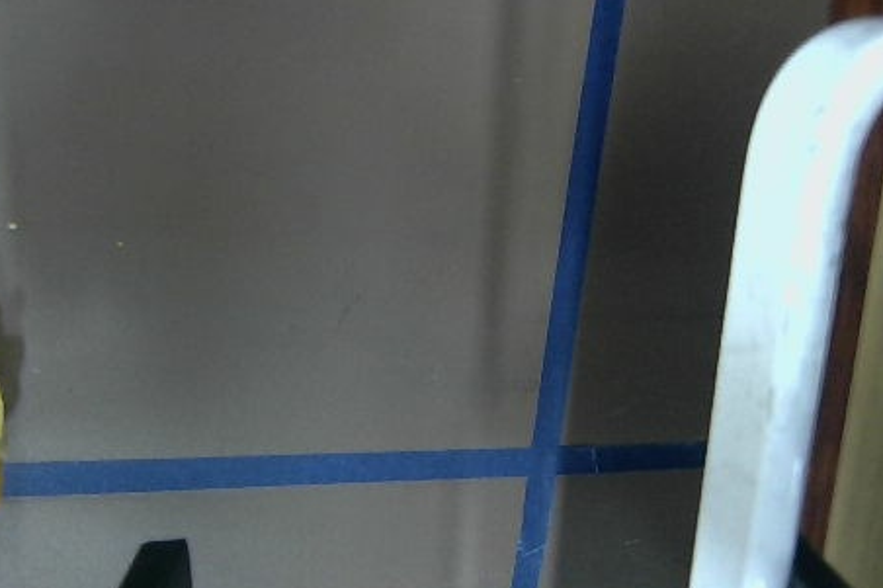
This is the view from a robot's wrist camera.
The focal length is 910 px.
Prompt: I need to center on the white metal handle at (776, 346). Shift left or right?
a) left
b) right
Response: b

